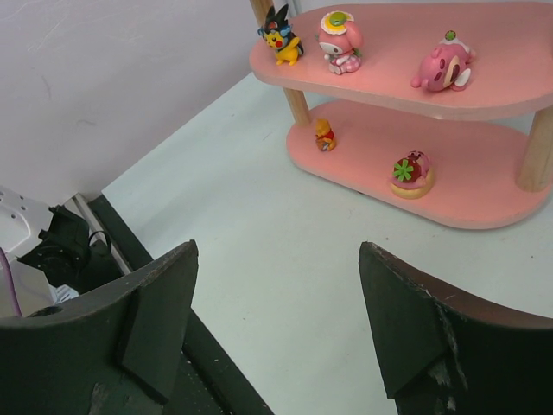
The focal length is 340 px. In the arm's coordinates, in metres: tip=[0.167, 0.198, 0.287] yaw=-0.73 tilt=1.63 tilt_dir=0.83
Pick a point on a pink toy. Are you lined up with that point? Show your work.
Pink toy: at (339, 36)
Where the gripper would land, going straight down: (367, 398)
Error right in the picture: about 0.052 m (measured parallel to the ground, though from here the point appears left of the landing spot)
Error up in the picture: about 0.261 m
Picture right, in the arm's axes = (cos(yaw), sin(yaw)) = (cos(-0.73), sin(-0.73)) = (0.745, -0.667)
Picture up, in the arm's axes = (-sin(yaw), cos(yaw)) = (0.667, 0.745)
Move = error right * picture right + error up * picture up = 0.052 * (0.745, -0.667) + 0.261 * (0.667, 0.745) = (0.213, 0.160) m
Goal = tip + move = (0.167, 0.198) + (0.213, 0.160) = (0.380, 0.358) m
Distance to move = sqrt(0.213^2 + 0.160^2) = 0.266 m
Lined up (within 0.02 m)? 0.266 >= 0.02, so no
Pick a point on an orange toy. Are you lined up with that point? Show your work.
Orange toy: at (323, 131)
Where the gripper would land, going straight down: (367, 398)
Error right in the picture: about 0.003 m
Error up in the picture: about 0.352 m
Picture right, in the arm's axes = (cos(yaw), sin(yaw)) = (cos(-0.73), sin(-0.73)) = (0.745, -0.667)
Picture up, in the arm's axes = (-sin(yaw), cos(yaw)) = (0.667, 0.745)
Move = error right * picture right + error up * picture up = 0.003 * (0.745, -0.667) + 0.352 * (0.667, 0.745) = (0.237, 0.260) m
Goal = tip + move = (0.167, 0.198) + (0.237, 0.260) = (0.404, 0.458) m
Distance to move = sqrt(0.237^2 + 0.260^2) = 0.352 m
Lined up (within 0.02 m)? 0.352 >= 0.02, so no
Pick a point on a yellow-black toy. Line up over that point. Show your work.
Yellow-black toy: at (275, 32)
Where the gripper would land, going straight down: (367, 398)
Error right in the picture: about -0.014 m
Error up in the picture: about 0.320 m
Picture right, in the arm's axes = (cos(yaw), sin(yaw)) = (cos(-0.73), sin(-0.73)) = (0.745, -0.667)
Picture up, in the arm's axes = (-sin(yaw), cos(yaw)) = (0.667, 0.745)
Move = error right * picture right + error up * picture up = -0.014 * (0.745, -0.667) + 0.320 * (0.667, 0.745) = (0.203, 0.248) m
Goal = tip + move = (0.167, 0.198) + (0.203, 0.248) = (0.370, 0.446) m
Distance to move = sqrt(0.203^2 + 0.248^2) = 0.320 m
Lined up before the move (within 0.02 m)? 0.320 >= 0.02, so no
